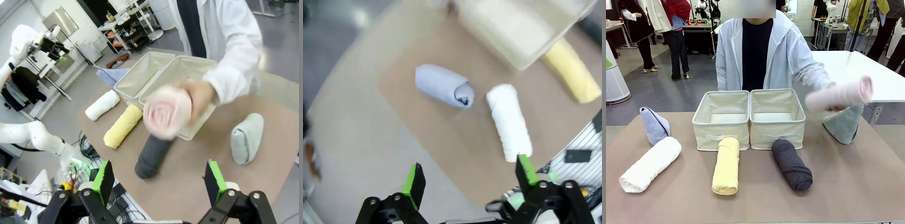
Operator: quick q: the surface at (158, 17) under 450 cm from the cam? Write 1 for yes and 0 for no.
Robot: 1
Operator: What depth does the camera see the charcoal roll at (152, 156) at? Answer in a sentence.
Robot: From where the picture was taken, the charcoal roll at (152, 156) is about 57 cm away.
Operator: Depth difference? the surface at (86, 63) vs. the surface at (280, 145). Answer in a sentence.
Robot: The difference in camera distance, the surface at (86, 63) minus the surface at (280, 145), is 371 cm.
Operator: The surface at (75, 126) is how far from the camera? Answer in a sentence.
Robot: From where the picture was taken, the surface at (75, 126) is about 270 cm away.
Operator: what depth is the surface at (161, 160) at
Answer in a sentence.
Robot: From the viewpoint of this photo, the surface at (161, 160) is 59 cm away.
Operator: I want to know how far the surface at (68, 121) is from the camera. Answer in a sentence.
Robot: The distance from the camera to the surface at (68, 121) comes out to 295 cm.
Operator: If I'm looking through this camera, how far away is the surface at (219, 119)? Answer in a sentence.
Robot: Looking through the camera, the surface at (219, 119) is about 60 cm away.
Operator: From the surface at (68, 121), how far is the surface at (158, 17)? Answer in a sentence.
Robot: Measured in 3D, the distance from the surface at (68, 121) to the surface at (158, 17) is 270 cm.
